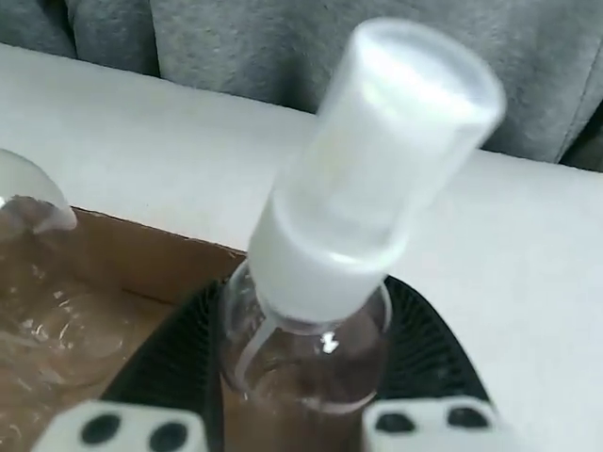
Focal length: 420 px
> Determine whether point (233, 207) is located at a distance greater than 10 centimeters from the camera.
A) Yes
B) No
A)
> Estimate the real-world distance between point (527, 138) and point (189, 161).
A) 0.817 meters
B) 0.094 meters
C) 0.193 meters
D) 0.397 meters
C)
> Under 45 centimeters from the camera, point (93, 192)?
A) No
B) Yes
B)
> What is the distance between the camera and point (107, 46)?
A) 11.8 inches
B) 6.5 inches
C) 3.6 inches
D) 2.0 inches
A)
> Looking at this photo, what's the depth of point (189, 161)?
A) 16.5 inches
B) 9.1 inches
B)
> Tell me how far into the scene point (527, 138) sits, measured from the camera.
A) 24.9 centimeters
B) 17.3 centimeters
A)
